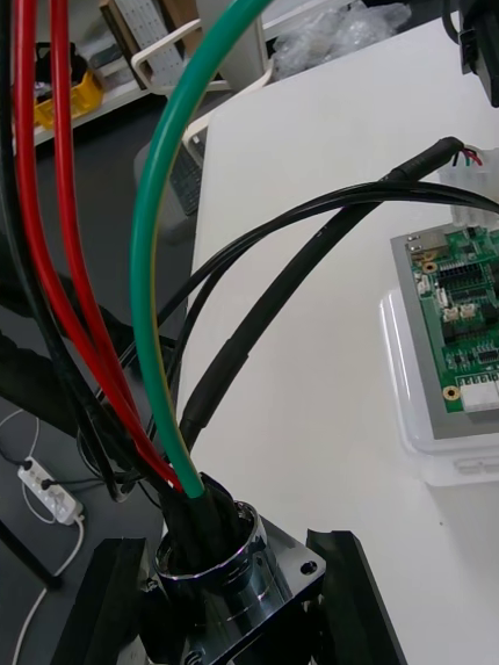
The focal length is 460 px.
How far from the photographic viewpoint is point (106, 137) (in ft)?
9.119

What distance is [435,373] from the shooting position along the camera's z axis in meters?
0.292

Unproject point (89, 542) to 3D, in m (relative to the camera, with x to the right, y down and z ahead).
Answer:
(-0.488, 0.644, 1.359)

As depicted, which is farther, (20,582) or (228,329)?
(20,582)

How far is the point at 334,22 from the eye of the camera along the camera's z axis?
7.132ft

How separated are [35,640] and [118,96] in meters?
2.559

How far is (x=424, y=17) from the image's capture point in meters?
2.083

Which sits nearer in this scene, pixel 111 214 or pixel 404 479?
pixel 404 479

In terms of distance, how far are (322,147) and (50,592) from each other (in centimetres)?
140.4

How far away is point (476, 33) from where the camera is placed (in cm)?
27.8

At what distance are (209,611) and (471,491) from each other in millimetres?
350

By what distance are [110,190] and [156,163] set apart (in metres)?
2.542

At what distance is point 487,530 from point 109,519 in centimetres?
127.3

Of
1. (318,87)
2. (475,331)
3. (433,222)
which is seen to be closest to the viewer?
(475,331)

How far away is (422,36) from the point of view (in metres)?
0.752

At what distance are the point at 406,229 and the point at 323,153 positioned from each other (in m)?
0.210

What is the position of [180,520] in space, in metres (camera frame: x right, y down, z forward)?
(-0.014, 0.037, 0.089)

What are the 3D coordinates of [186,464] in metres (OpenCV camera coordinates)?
(-0.012, 0.026, 0.089)

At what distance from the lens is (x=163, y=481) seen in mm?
89

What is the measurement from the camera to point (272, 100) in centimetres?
83.1

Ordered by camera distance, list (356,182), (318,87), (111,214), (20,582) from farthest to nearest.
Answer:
(111,214)
(20,582)
(318,87)
(356,182)

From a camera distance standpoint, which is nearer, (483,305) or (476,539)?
(483,305)

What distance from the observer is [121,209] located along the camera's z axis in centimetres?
225.9
